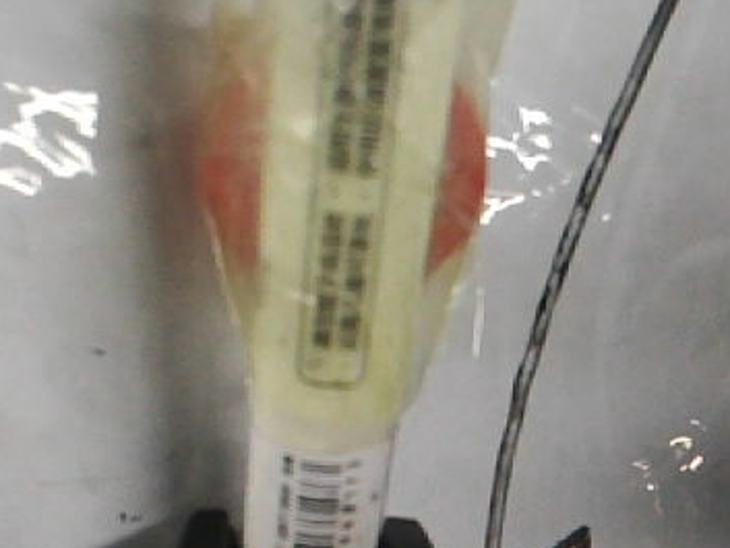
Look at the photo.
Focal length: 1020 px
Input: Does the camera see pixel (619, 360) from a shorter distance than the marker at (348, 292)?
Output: no
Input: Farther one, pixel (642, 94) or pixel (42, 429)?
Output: pixel (642, 94)
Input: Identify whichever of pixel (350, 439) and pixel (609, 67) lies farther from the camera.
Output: pixel (609, 67)
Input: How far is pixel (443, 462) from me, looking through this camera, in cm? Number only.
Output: 13.8
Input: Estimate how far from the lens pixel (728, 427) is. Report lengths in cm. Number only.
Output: 17.0
